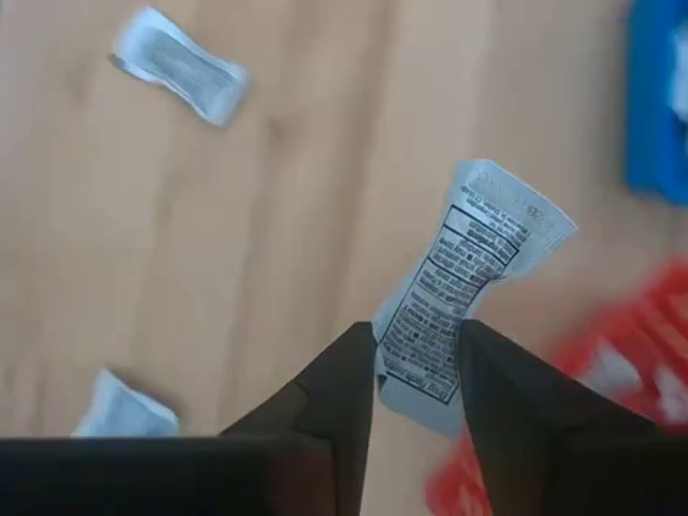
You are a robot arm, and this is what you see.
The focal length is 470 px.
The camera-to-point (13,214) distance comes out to 240 millimeters.
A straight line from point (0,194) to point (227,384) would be 147 millimeters long.
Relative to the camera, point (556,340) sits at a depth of 192 millimeters.
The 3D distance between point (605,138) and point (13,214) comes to 280 millimeters.
